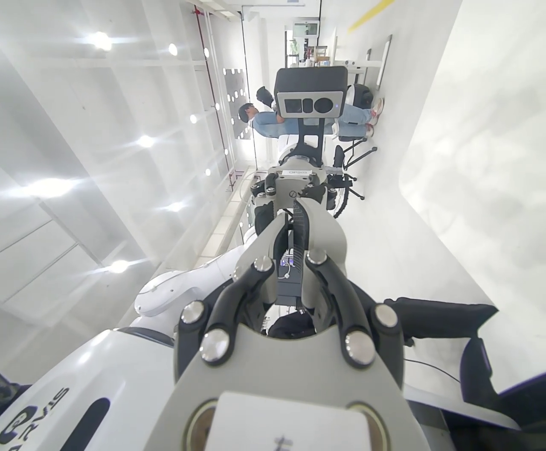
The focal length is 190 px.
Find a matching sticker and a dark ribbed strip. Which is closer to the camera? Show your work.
Matching sticker: pixel (294, 426), depth ~ 4.3 cm
Dark ribbed strip: pixel (300, 238), depth ~ 11.7 cm
Compare the depths: 4.3 < 11.7
Answer: matching sticker
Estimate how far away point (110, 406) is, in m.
0.26
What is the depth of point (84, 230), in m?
3.12
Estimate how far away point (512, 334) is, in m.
0.46
